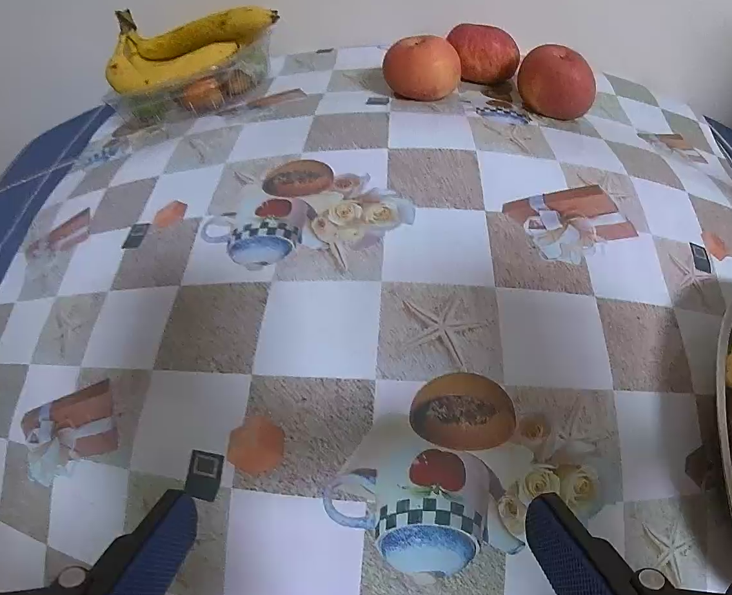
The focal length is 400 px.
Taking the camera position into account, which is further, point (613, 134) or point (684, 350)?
point (613, 134)

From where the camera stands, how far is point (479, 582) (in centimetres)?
13.8

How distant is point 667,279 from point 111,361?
38.2 centimetres

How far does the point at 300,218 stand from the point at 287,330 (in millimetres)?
87

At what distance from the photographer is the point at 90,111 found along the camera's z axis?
1.563ft

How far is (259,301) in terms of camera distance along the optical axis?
0.23 metres

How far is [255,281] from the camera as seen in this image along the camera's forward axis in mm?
240

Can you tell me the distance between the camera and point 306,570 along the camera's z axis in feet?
0.48

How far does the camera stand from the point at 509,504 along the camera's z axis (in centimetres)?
15.8

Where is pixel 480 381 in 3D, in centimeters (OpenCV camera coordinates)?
(5.9, 4.2, 19.3)

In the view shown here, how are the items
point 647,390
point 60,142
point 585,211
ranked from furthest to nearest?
point 60,142 > point 585,211 > point 647,390

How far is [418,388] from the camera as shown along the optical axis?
7.63 inches

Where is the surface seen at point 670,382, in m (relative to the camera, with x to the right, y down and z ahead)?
(0.184, 0.040, 0.184)

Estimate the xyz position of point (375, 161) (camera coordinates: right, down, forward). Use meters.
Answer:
(0.007, -0.104, 0.288)

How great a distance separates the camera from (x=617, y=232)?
0.24 m

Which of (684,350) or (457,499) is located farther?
(684,350)

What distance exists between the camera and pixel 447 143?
0.29 meters

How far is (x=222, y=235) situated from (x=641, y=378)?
284 millimetres

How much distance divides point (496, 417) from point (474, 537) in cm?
6.0

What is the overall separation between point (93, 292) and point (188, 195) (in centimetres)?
10.7

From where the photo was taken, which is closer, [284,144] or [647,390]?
[647,390]

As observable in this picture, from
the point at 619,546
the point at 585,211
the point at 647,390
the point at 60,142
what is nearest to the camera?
the point at 619,546

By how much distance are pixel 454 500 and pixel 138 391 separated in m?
0.19
